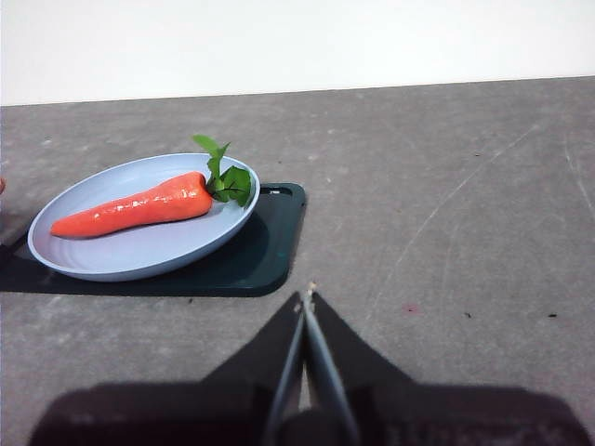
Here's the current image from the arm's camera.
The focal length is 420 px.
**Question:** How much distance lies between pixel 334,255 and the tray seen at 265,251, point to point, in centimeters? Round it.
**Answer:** Approximately 6 centimeters.

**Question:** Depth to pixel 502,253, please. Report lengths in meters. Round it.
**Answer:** Looks like 0.33 meters.

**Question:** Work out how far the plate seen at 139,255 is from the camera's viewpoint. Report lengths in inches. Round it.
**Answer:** 14 inches, roughly.

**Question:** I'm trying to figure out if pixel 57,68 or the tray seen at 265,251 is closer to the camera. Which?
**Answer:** I'd say the tray seen at 265,251.

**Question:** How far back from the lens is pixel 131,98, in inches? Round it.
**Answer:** Roughly 32 inches from the viewpoint.

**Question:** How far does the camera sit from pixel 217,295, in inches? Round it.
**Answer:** Looks like 13 inches.

